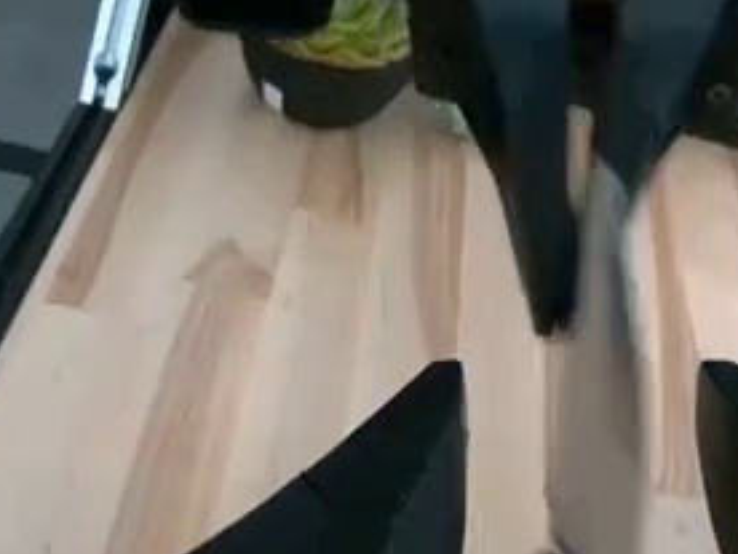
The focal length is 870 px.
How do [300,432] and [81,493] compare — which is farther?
[300,432]

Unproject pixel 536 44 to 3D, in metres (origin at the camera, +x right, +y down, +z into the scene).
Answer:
(0.028, -0.040, 0.146)

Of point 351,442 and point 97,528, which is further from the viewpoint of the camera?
point 97,528

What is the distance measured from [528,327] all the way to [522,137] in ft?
0.972

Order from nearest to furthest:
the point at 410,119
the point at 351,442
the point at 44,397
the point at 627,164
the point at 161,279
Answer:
the point at 351,442
the point at 627,164
the point at 44,397
the point at 161,279
the point at 410,119

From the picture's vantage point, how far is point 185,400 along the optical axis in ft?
1.221

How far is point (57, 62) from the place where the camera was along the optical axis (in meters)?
1.714

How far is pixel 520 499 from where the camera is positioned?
36.8cm

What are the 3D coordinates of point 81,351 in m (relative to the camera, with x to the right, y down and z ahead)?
(-0.114, 0.030, 0.378)

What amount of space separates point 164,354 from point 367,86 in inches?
6.89

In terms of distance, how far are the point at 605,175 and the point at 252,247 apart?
31.2cm

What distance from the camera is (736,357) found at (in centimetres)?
44.5

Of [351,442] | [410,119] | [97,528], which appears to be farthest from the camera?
[410,119]

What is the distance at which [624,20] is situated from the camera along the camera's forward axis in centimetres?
14.1

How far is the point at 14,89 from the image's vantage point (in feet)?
5.410

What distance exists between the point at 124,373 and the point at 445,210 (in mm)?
187

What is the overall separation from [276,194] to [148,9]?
0.147 metres

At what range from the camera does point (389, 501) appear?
71 millimetres

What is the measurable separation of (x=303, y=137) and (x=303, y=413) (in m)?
0.173

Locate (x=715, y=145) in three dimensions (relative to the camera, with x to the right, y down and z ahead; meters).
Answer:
(0.237, -0.090, 0.568)

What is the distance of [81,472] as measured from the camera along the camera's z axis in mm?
345

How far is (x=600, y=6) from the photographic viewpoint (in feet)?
0.547
